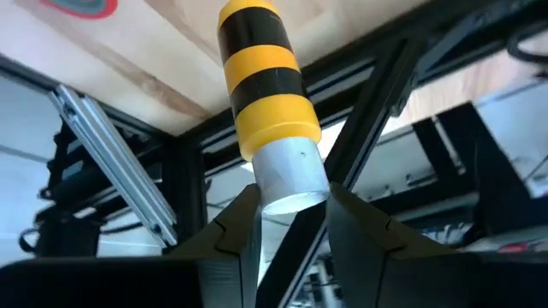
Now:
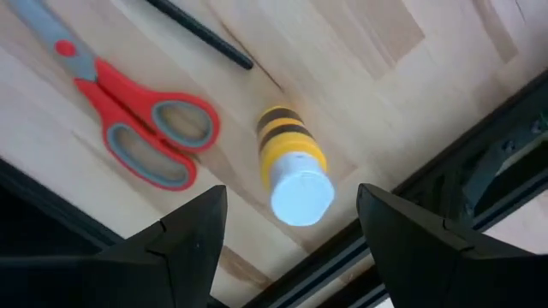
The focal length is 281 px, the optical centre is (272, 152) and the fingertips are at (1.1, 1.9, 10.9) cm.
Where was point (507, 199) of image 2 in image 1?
[460, 59]
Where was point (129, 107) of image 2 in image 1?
out of view
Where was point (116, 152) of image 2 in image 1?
out of view
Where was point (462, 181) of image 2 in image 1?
[423, 48]
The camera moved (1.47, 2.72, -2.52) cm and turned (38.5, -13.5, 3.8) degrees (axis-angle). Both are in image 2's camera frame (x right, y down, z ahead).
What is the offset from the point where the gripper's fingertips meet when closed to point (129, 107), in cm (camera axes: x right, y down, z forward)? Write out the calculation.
In image 1: out of view, so can't triangulate
Estimated depth ≈ 18.7 cm
Right of the camera = (x - centre x) × depth / focal length = (129 - 272) × 18.7 / 281 = -9.5 cm
Down from the camera = (y - centre y) × depth / focal length = (107 - 152) × 18.7 / 281 = -3.0 cm
From the fingertips = (right, down, depth) - fingertips = (-9.5, -3.0, 18.7) - (1.1, 1.9, 10.9) = (-10.6, -4.9, 7.8) cm
Between the fingers? no
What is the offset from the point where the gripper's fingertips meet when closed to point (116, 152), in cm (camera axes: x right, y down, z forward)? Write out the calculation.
In image 1: out of view, so can't triangulate
Estimated depth ≈ 19.8 cm
Right of the camera ≈ -11.2 cm
Down from the camera ≈ 0.0 cm
From the fingertips = (right, down, depth) - fingertips = (-11.2, 0.0, 19.8) - (1.1, 1.9, 10.9) = (-12.3, -1.9, 8.9) cm
Between the fingers? no
